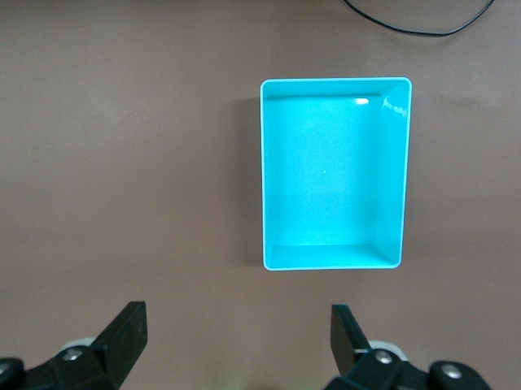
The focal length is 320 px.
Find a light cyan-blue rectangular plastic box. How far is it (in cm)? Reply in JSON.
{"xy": [335, 134], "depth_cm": 60.9}
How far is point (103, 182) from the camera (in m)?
0.627
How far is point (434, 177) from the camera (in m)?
0.622
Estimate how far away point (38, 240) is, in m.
0.648
